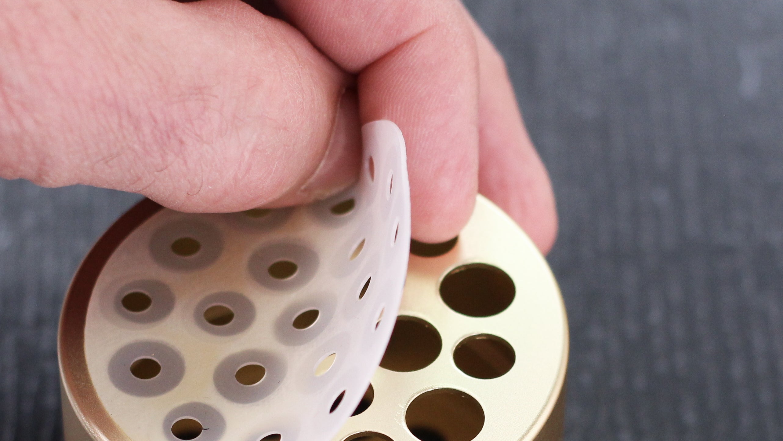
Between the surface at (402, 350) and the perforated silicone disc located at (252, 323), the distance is 0.9 inches.
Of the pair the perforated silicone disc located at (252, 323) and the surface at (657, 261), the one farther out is the surface at (657, 261).
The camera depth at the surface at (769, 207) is 11.9 inches.
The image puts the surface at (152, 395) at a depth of 8.6 inches.
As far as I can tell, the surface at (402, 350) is 9.3 inches from the camera.
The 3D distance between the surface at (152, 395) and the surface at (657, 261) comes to 4.3 inches.
